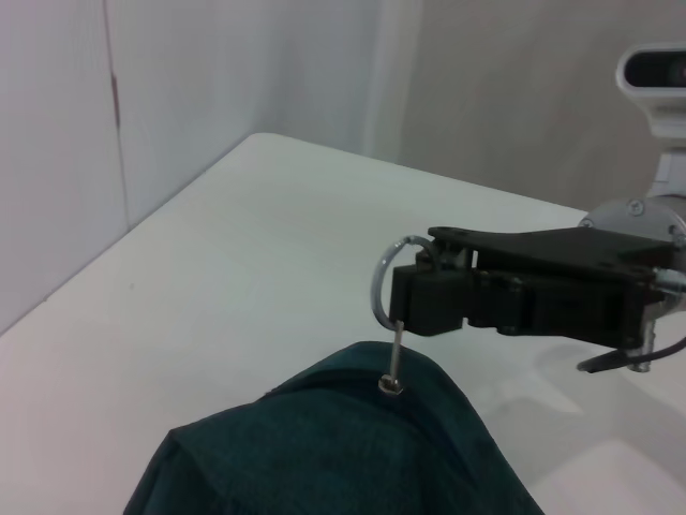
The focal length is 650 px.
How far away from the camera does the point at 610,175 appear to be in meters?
1.424

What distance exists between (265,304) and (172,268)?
0.088m

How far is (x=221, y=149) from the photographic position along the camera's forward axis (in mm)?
711

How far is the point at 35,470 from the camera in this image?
396 mm

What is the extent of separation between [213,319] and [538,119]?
42.94 inches

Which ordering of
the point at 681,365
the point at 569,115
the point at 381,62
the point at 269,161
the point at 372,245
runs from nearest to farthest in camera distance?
the point at 681,365 → the point at 372,245 → the point at 269,161 → the point at 381,62 → the point at 569,115

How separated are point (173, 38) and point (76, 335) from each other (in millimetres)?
263

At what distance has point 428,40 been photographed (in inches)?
54.45

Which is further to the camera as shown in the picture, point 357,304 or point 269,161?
point 269,161

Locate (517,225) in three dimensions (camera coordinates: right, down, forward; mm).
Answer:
(192, -37, 695)

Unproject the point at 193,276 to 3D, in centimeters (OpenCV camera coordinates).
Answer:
(-12.1, 1.4, 55.5)

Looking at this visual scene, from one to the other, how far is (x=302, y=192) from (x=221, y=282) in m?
0.171

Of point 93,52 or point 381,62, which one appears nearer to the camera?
point 93,52

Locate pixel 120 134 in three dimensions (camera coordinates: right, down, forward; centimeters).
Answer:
(-17.5, -10.2, 53.4)

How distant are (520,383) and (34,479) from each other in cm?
34.4

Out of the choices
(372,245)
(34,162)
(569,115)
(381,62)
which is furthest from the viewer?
(569,115)

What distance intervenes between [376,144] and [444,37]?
27.1cm

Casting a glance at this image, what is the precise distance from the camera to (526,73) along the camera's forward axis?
136.5cm

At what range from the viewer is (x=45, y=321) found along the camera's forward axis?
0.491 meters

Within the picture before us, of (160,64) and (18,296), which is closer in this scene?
(18,296)

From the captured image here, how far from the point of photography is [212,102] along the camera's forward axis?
0.661m

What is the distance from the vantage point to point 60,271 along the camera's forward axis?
0.516 m

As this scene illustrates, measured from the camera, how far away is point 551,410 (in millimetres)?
490
